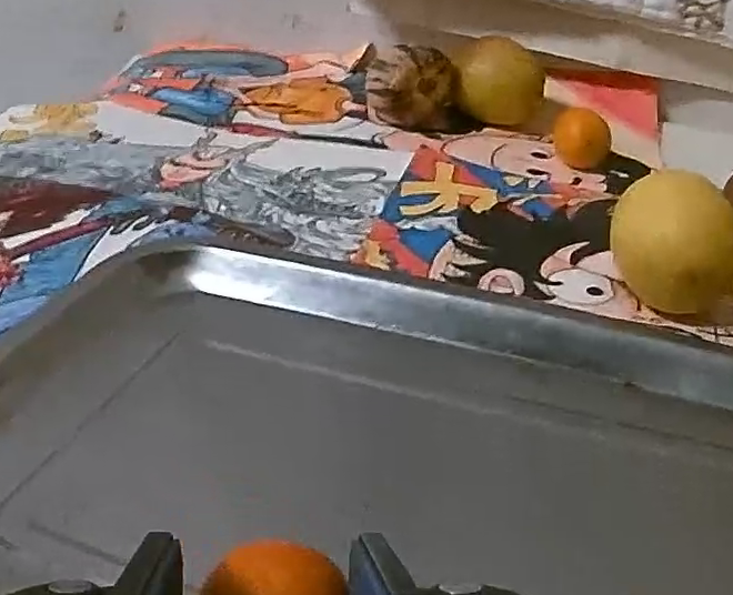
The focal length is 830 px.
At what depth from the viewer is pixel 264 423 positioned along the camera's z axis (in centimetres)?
25.3

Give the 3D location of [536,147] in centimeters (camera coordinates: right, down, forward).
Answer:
(10.2, -8.9, 48.2)

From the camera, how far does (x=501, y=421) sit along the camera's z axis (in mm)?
258

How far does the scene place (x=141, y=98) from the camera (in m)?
0.51

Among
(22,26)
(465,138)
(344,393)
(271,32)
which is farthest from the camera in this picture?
(22,26)

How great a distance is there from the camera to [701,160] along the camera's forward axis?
0.48 meters

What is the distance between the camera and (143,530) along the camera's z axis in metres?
0.21

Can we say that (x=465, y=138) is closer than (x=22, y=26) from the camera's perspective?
Yes

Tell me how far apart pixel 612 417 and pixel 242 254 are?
0.15 meters

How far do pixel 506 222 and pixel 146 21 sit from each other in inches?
14.94

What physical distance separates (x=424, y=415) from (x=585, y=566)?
0.07 meters

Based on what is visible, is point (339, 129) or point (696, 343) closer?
point (696, 343)

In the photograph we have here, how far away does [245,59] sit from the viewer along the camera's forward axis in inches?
22.99

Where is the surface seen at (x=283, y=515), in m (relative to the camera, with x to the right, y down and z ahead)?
(-0.022, 0.059, 0.219)

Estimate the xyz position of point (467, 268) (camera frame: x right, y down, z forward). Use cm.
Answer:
(4.2, -1.2, 34.7)

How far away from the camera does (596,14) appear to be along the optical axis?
499 mm

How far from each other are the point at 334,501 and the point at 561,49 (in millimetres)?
395

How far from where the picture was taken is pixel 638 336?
0.28m

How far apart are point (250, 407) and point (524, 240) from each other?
16.9 cm

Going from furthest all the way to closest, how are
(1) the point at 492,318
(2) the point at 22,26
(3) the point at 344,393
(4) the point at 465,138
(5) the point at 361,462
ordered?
(2) the point at 22,26
(4) the point at 465,138
(1) the point at 492,318
(3) the point at 344,393
(5) the point at 361,462

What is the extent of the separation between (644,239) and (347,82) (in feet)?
0.99

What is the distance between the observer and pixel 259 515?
0.22 m

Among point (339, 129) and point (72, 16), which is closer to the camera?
point (339, 129)
